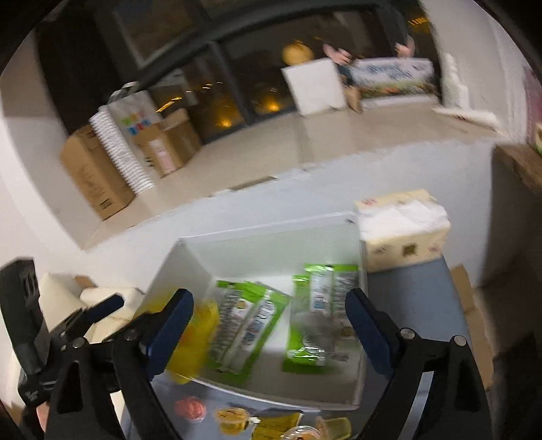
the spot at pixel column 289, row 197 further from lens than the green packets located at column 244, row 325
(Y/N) Y
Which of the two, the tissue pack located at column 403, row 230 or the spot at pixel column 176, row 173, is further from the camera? The spot at pixel column 176, row 173 lies farther out.
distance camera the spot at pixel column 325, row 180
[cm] That's 35.1cm.
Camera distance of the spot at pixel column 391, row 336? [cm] Roughly 6.7cm from the viewpoint.
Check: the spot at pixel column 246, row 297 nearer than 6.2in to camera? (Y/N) N
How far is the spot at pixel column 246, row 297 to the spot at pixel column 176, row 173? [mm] My estimate is 569mm.
